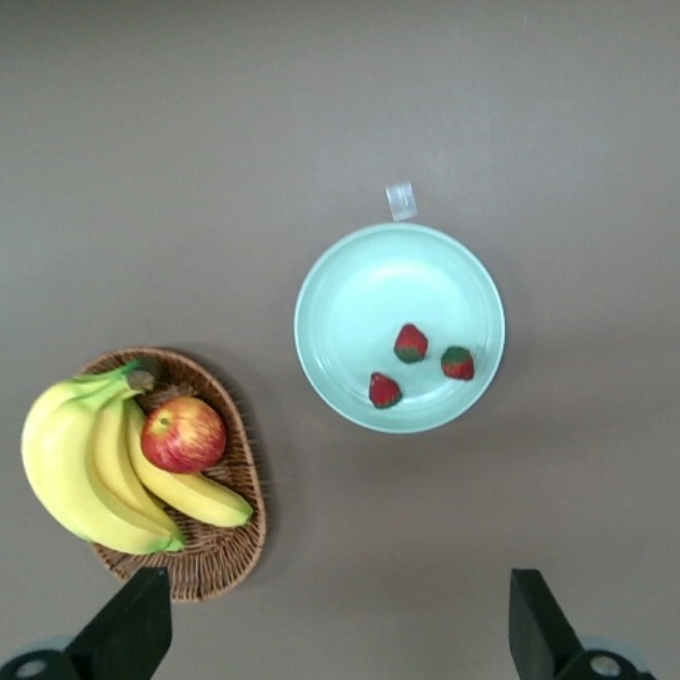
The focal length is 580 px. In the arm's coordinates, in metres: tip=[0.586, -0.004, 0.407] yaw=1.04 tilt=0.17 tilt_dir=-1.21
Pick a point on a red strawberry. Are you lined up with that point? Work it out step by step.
Red strawberry: pixel (412, 342)
Spot straight below the gripper: (412, 337)
Gap right in the image ≈ 0.000 m
Gap up in the image ≈ -0.004 m
Image right, in the arm's axes = (cos(yaw), sin(yaw)) = (cos(1.04), sin(1.04)) = (0.506, 0.862)
Image up, in the arm's axes = (-sin(yaw), cos(yaw)) = (-0.862, 0.506)
Move = gap right × image right + gap up × image up = 0.000 × (0.506, 0.862) + (-0.004) × (-0.862, 0.506) = (0.003, -0.002) m
New position = tip + move = (0.586, -0.004) + (0.003, -0.002) = (0.589, -0.006) m
Length of the move = √(0.003² + (-0.002)²) = 0.004 m
Lined up (within 0.02 m)? 0.004 < 0.02, so yes
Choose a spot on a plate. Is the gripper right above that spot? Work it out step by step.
Plate: pixel (389, 275)
Spot straight below the gripper: (412, 337)
Gap right in the image ≈ -0.023 m
Gap up in the image ≈ 0.056 m
Image right, in the arm's axes = (cos(yaw), sin(yaw)) = (cos(1.04), sin(1.04)) = (0.506, 0.862)
Image up, in the arm's axes = (-sin(yaw), cos(yaw)) = (-0.862, 0.506)
Move = gap right × image right + gap up × image up = -0.023 × (0.506, 0.862) + 0.056 × (-0.862, 0.506) = (-0.060, 0.009) m
New position = tip + move = (0.586, -0.004) + (-0.060, 0.009) = (0.526, 0.005) m
Length of the move = √((-0.060)² + 0.009²) = 0.061 m
Lined up (within 0.02 m)? 0.061 ≥ 0.02, so no
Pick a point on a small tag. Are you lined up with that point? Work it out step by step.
Small tag: pixel (401, 201)
Spot straight below the gripper: (412, 337)
Gap right in the image ≈ -0.011 m
Gap up in the image ≈ 0.125 m
Image right, in the arm's axes = (cos(yaw), sin(yaw)) = (cos(1.04), sin(1.04)) = (0.506, 0.862)
Image up, in the arm's axes = (-sin(yaw), cos(yaw)) = (-0.862, 0.506)
Move = gap right × image right + gap up × image up = -0.011 × (0.506, 0.862) + 0.125 × (-0.862, 0.506) = (-0.113, 0.054) m
New position = tip + move = (0.586, -0.004) + (-0.113, 0.054) = (0.473, 0.050) m
Length of the move = √((-0.113)² + 0.054²) = 0.125 m
Lined up (within 0.02 m)? 0.125 ≥ 0.02, so no
